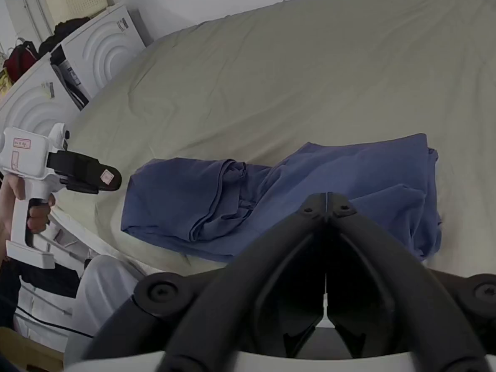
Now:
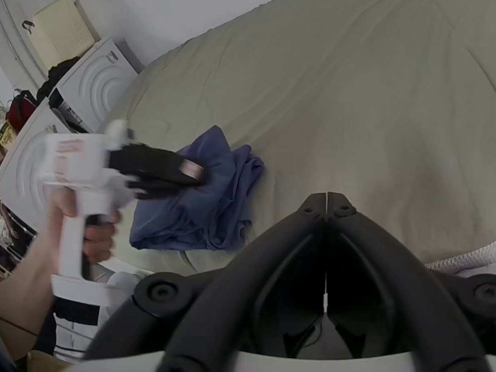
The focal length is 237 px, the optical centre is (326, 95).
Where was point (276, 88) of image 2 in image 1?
[301, 91]
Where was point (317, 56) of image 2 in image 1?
[345, 66]
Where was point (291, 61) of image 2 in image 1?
[318, 65]
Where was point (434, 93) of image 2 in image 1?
[463, 125]
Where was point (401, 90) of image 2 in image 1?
[431, 116]
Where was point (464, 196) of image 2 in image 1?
[485, 229]
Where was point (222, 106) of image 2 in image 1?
[239, 99]
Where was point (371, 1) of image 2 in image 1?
[402, 20]
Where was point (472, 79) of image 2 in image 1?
out of view
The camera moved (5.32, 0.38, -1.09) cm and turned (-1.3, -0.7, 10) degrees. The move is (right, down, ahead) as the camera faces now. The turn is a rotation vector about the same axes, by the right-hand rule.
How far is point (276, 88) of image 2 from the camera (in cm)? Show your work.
Same point in image 1: (301, 91)
Lens distortion: small
Corrected for the turn = (301, 91) rotated by (1.3, 0.7, -10) degrees = (303, 90)
Parallax in x = 303 - 276 = 27 px
Pixels from centre = 303 - 326 = -23 px
Depth = (focal length * move right - pixels from centre * move ahead) / parallax = (237 * 5.32 - (-23) * (-1.09)) / 27 = (1260.84 - 25.07) / 27 = 1235.77 / 27 = 45.8 cm
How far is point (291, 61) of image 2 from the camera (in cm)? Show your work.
Same point in image 1: (318, 65)
Lens distortion: small
Corrected for the turn = (318, 65) rotated by (1.3, 0.7, -10) degrees = (315, 61)
Parallax in x = 315 - 291 = 24 px
Pixels from centre = 315 - 326 = -11 px
Depth = (focal length * move right - pixels from centre * move ahead) / parallax = (237 * 5.32 - (-11) * (-1.09)) / 24 = (1260.84 - 11.99) / 24 = 1248.85 / 24 = 52.0 cm
